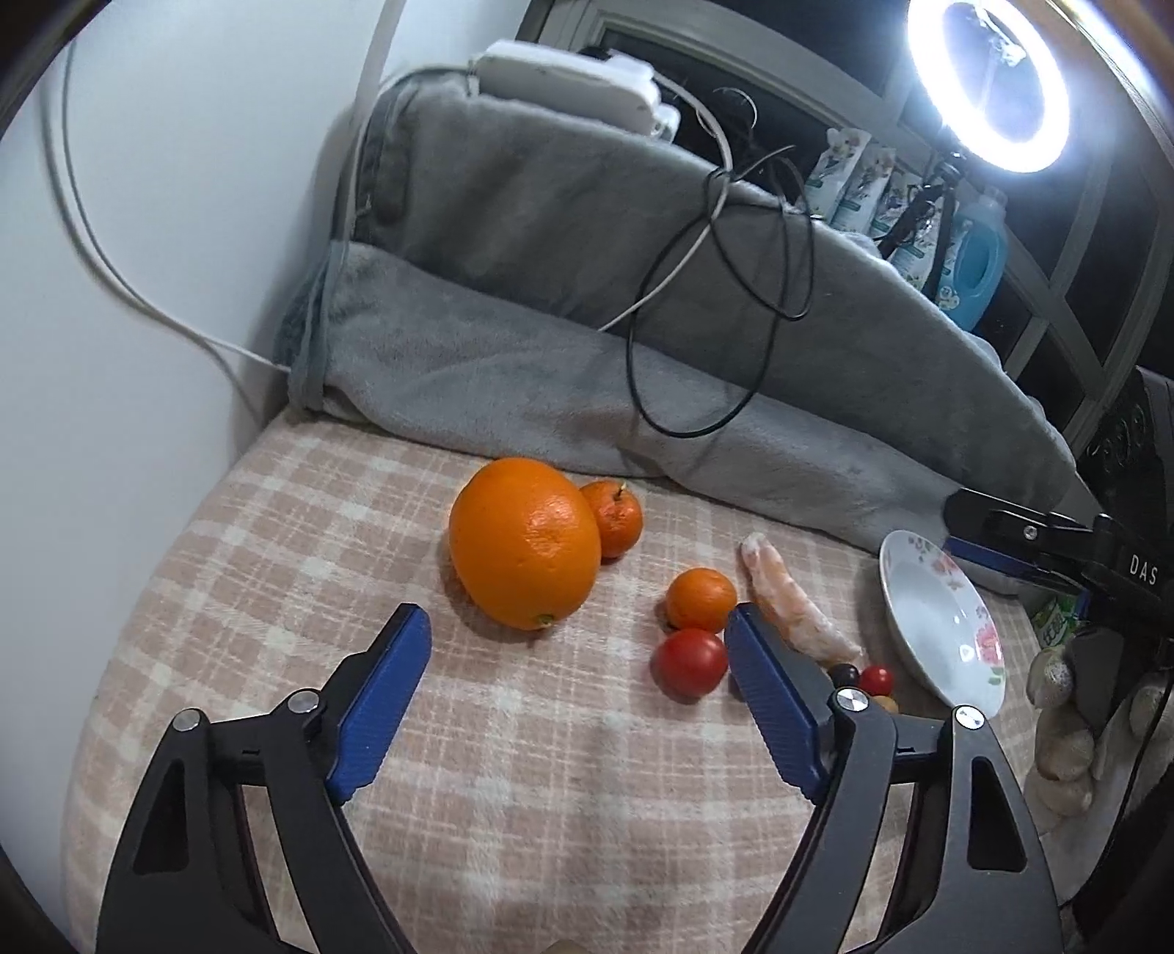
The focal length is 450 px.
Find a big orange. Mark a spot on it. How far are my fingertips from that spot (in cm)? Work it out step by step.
Where the fingertips would meet: pixel (577, 606), depth ~ 13.1 cm
Big orange: pixel (523, 541), depth ~ 16.5 cm
Ahead = object depth - fingertip depth = 16.5 - 13.1 = 3.4 cm
Right of the fingertips ~ -2.0 cm
Down from the fingertips ~ -1.5 cm
Straight-line distance = sqrt(ahead**2 + right**2 + down**2) = sqrt(3.4**2 + (-2.0)**2 + (-1.5)**2) = 4.2 cm
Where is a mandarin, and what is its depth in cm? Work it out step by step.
Position in the image: (613, 516)
Edge pixels: (604, 479), (628, 550)
Size in the image = sqrt((628 - 604)**2 + (550 - 479)**2) = 75 px
Actual size ~ 3.9 cm
Distance = focal length * actual size / size in the image = 450 * 3.9 / 75 = 23.4 cm
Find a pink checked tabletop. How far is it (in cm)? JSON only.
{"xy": [558, 793], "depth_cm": 14.2}
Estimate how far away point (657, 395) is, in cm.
27.0
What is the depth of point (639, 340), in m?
0.289
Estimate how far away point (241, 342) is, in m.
0.188
